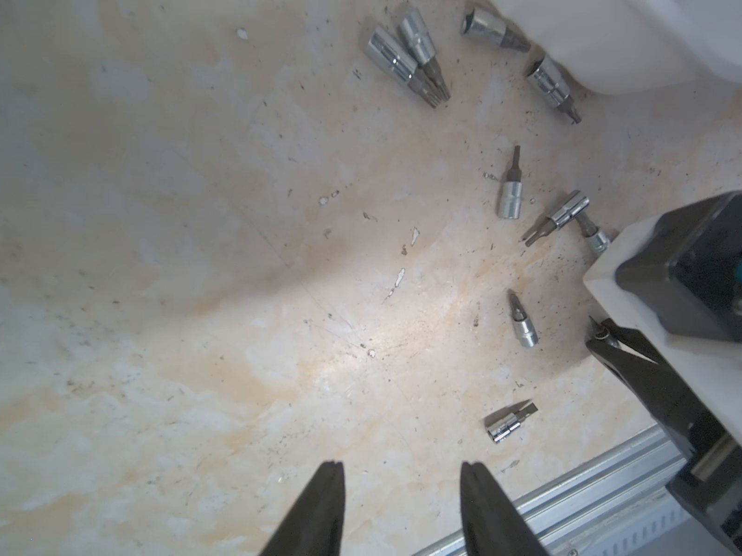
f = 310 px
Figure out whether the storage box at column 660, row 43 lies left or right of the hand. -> right
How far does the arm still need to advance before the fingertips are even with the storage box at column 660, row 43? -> ~6.1 cm
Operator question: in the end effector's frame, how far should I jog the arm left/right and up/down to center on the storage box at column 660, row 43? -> right by 8.7 cm, up by 10.9 cm
